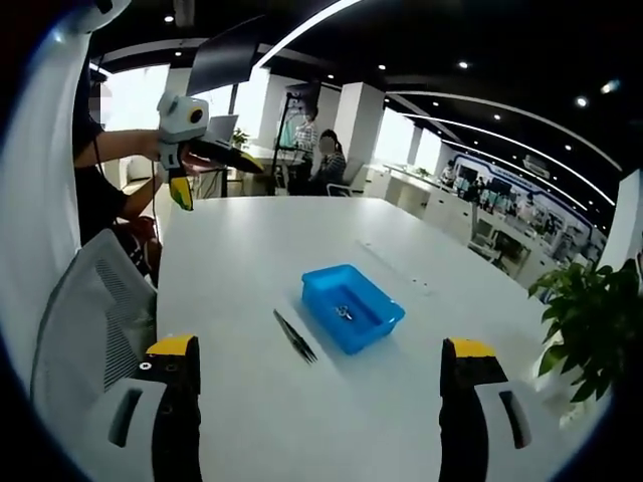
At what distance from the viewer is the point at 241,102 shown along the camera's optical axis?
127.97 inches

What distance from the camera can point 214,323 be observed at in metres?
0.297

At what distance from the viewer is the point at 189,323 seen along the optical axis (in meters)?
0.280

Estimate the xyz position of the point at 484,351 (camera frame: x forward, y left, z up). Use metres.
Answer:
(0.073, -0.081, -0.053)

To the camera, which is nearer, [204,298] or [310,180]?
[204,298]

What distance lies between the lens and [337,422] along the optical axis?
19.9 cm

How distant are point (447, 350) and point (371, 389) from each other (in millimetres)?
220

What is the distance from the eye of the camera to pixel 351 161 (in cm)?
234.1

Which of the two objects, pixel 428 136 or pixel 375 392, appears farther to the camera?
pixel 428 136

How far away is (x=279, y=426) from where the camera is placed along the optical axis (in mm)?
182

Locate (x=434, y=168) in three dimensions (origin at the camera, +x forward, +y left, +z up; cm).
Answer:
(577.7, -357.0, 247.8)

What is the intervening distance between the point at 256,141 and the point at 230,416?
4506mm

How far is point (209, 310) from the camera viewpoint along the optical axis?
31.6cm

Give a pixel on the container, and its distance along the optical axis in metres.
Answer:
[352, 304], 0.408 metres

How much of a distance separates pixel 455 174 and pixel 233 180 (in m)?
5.066

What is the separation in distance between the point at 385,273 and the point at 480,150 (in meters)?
6.832

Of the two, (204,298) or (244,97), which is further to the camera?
(244,97)

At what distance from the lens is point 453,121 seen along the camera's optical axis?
12.511 feet
